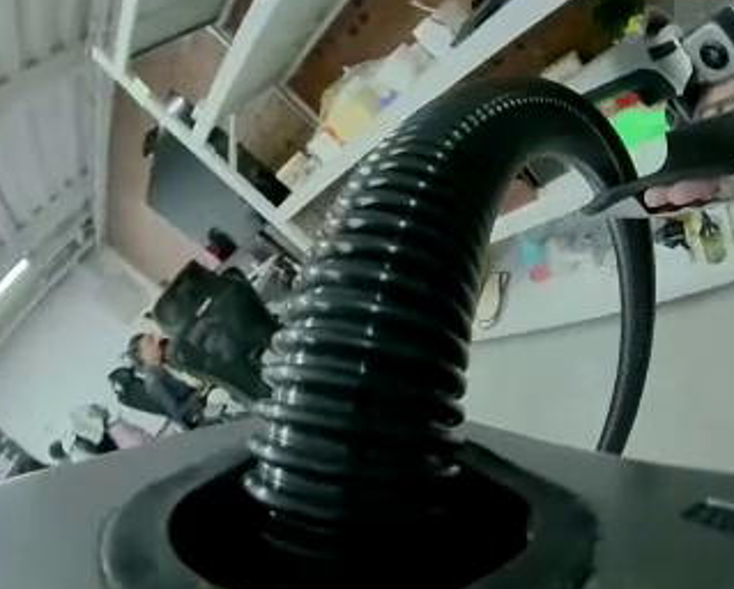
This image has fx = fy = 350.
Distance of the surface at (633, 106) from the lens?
63.2 centimeters
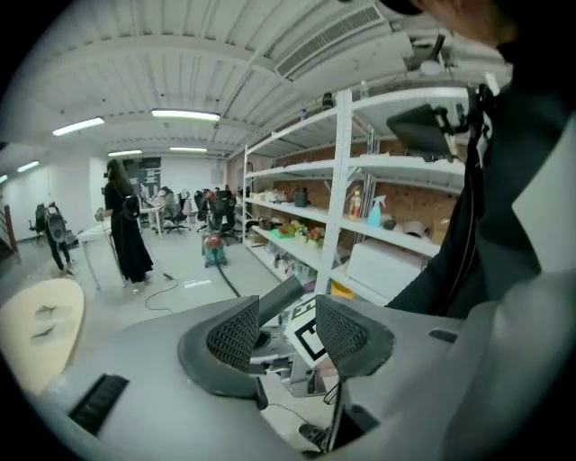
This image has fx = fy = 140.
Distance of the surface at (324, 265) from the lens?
111.0 centimeters
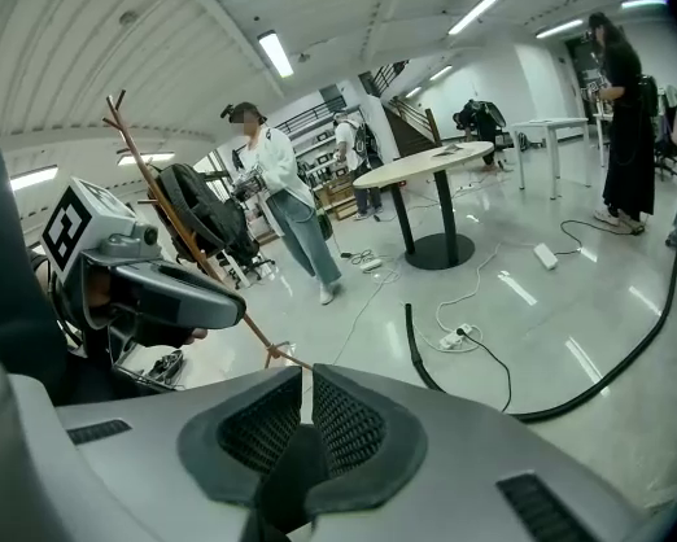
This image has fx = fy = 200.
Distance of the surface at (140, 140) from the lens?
169.6 centimeters
